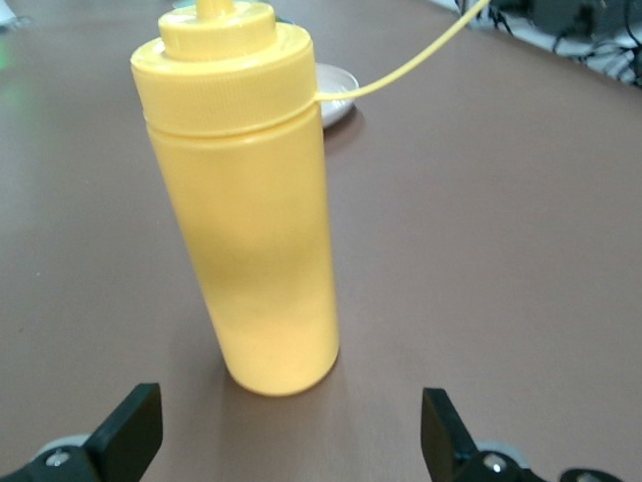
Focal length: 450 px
Query: Could you estimate how far pixel (x=534, y=98) is from the camera?
Result: 485 mm
Query: Could you estimate how far pixel (x=634, y=363) is from the camera?
Result: 222 mm
Query: Could you estimate how far pixel (x=361, y=203) is from the camera?
Result: 352 mm
Query: Could you estimate how far pixel (x=33, y=382) is from the camera?
Result: 246 mm
Query: Could you estimate how far pixel (x=396, y=355) is from the camera?
Result: 240 mm
Query: Could you estimate how far pixel (x=394, y=480) is from the camera?
Result: 190 mm
Query: Estimate how far from the lens pixel (x=443, y=4) is.
Result: 886 mm
Query: Tell me how far it is between pixel (x=396, y=355) and pixel (x=361, y=203).
Result: 145 mm
